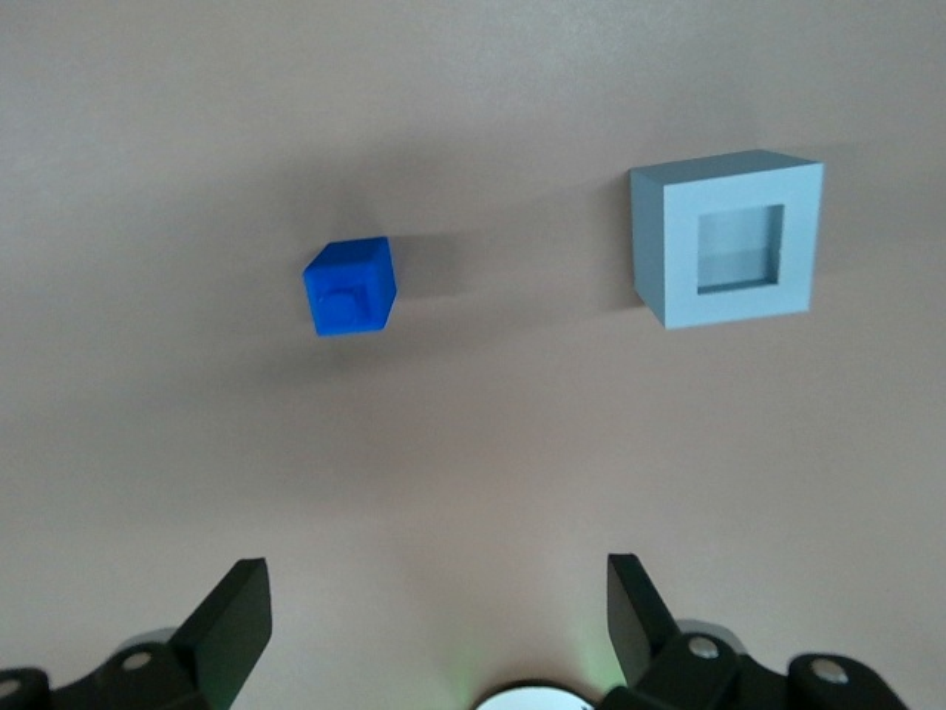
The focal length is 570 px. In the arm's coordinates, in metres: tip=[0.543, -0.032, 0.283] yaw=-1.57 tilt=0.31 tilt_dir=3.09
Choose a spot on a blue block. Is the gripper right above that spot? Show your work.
Blue block: pixel (725, 228)
Going straight down, the gripper lands at: (472, 256)
Error right in the image ~ 0.155 m
Error up in the image ~ 0.035 m
Image right, in the arm's axes = (cos(yaw), sin(yaw)) = (cos(-1.57), sin(-1.57)) = (0.001, -1.000)
Image up, in the arm's axes = (-sin(yaw), cos(yaw)) = (1.000, 0.001)
Move = error right * image right + error up * image up = 0.155 * (0.001, -1.000) + 0.035 * (1.000, 0.001) = (0.035, -0.155) m
Target = tip + move = (0.543, -0.032) + (0.035, -0.155) = (0.578, -0.187) m
Distance to move = sqrt(0.035**2 + (-0.155)**2) = 0.159 m
Lined up (within 0.02 m)? 0.159 >= 0.02, so no
